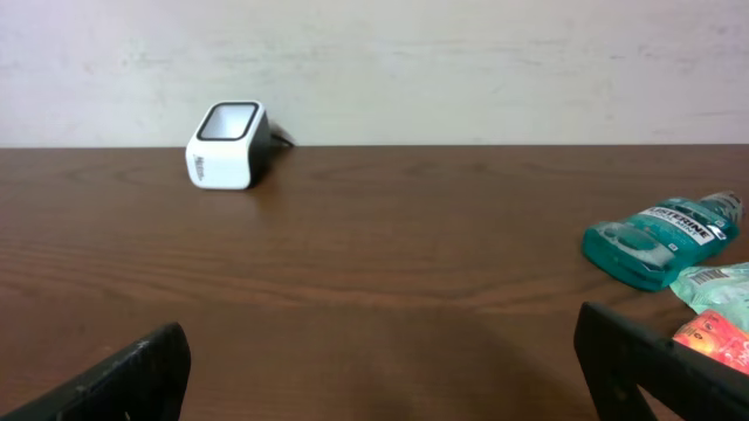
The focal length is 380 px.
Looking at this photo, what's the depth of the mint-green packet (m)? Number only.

0.306

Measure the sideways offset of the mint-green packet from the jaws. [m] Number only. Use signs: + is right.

0.273

